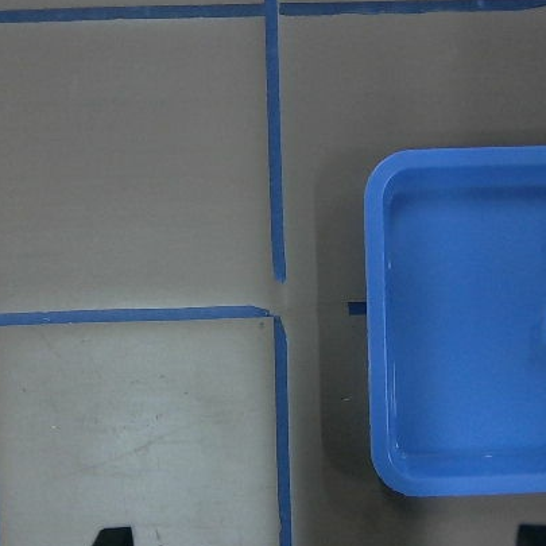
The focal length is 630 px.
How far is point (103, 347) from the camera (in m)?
0.51
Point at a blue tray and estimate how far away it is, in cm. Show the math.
Location: (484, 237)
Endpoints: (535, 147), (544, 489)
Size in the image = √((544 − 535)² + (489 − 147)²) = 342 px
Physical size ≈ 26.2 cm
Depth = focal length × physical size / size in the image = 630 × 26.2 / 342 = 48.3 cm
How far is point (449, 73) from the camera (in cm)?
50.1
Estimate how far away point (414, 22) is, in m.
0.50
